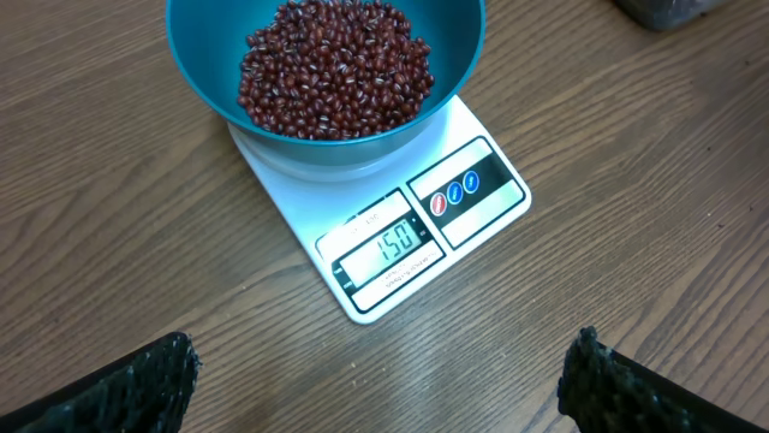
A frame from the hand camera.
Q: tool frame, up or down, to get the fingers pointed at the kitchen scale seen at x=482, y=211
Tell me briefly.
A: Move down.
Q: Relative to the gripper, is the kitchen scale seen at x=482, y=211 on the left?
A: no
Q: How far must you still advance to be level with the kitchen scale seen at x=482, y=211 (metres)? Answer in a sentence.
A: In the gripper's forward direction, the gap from the tips to the kitchen scale seen at x=482, y=211 measures 0.171 m.
